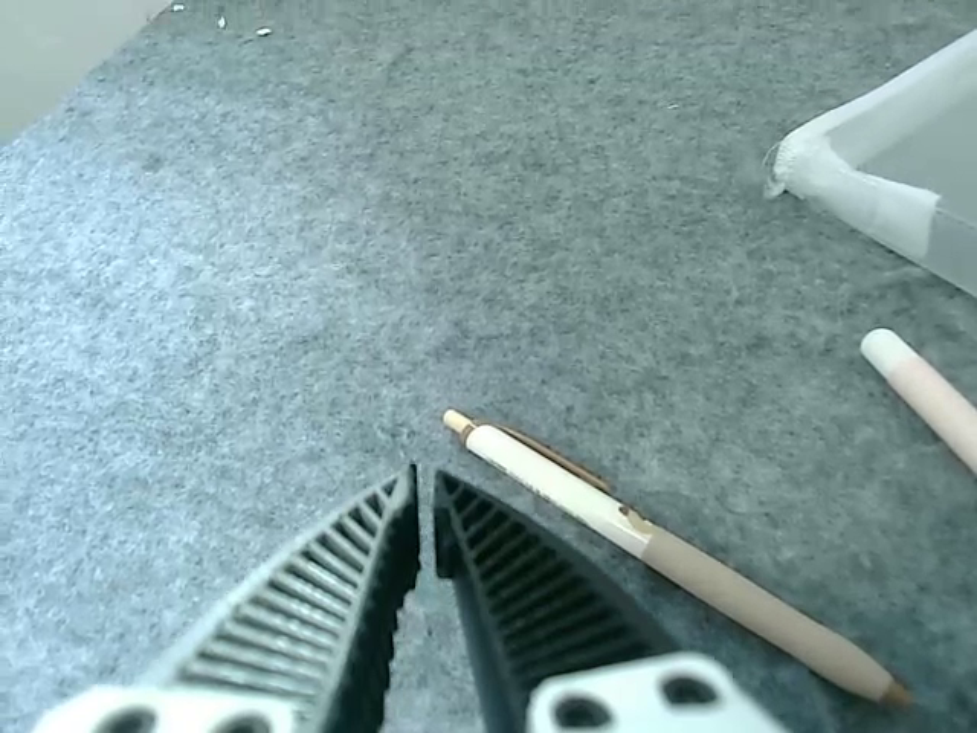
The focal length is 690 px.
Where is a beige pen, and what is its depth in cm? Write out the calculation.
Location: (657, 552)
Edges: (448, 410), (900, 701)
Size in the image = √((900 − 448)² + (701 − 410)²) = 538 px
Actual size ≈ 13.2 cm
Distance from the camera = focal length × actual size / size in the image = 690 × 13.2 / 538 = 16.9 cm
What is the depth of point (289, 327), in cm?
25.0
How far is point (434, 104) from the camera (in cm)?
29.8
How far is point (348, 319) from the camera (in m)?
0.246
